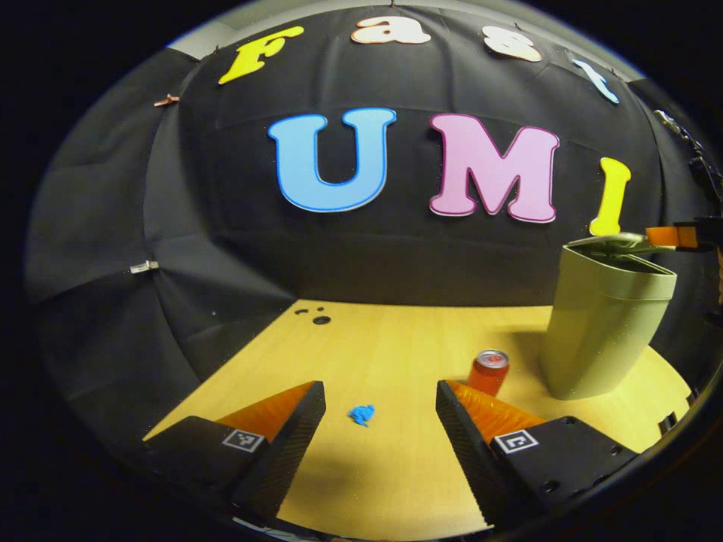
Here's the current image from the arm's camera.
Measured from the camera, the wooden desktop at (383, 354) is 50.3 cm away.
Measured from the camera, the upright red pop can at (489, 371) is 29.2 cm away.
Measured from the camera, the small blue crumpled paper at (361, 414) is 32.7 cm away.
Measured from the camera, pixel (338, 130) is 52.5 cm away.
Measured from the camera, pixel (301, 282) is 76.2 cm away.
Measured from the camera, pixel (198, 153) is 58.6 cm away.
